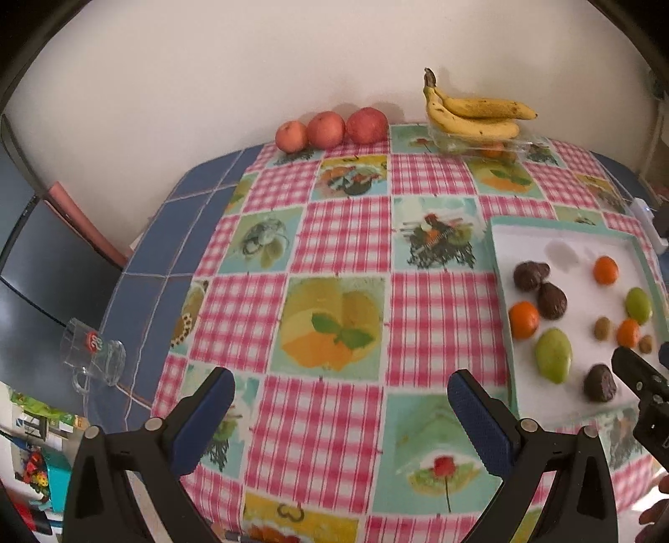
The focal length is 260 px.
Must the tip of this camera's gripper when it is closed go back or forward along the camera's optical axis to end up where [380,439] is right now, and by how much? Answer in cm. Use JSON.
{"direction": "forward", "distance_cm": 6.5}

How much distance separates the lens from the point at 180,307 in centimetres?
33.0

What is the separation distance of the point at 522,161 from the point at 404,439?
1.522 feet

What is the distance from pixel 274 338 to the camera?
0.270 meters

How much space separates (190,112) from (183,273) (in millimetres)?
451

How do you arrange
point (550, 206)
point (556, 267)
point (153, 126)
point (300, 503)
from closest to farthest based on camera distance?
1. point (300, 503)
2. point (556, 267)
3. point (550, 206)
4. point (153, 126)

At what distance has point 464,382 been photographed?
0.089m

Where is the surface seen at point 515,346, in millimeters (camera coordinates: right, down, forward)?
(170, 50, 202)

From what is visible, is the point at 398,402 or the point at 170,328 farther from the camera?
the point at 170,328

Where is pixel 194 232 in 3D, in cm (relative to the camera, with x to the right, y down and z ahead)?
(-26.7, -11.3, 41.2)

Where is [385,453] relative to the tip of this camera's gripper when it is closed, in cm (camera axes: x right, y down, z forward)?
(4.0, 10.3, 5.7)

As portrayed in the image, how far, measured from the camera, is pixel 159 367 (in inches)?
11.26

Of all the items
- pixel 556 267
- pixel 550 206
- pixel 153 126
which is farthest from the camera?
pixel 153 126

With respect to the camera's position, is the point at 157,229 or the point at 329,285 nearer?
the point at 329,285

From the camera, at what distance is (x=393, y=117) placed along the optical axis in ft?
1.427

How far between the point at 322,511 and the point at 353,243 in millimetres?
292

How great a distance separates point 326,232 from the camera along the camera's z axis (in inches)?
12.90

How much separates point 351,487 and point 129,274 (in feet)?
1.842

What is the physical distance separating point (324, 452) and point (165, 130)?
0.810 metres

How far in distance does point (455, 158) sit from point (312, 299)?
330 mm

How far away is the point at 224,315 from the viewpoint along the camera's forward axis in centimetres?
30.1

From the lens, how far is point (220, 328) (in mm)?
293

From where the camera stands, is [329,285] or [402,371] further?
[329,285]

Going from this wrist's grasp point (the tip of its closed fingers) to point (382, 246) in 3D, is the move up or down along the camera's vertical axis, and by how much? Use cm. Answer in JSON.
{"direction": "up", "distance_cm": 9.1}

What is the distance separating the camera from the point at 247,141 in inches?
20.71

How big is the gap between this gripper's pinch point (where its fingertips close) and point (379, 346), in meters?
0.118

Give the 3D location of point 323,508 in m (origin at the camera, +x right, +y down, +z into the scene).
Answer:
(-0.014, 0.189, 0.168)
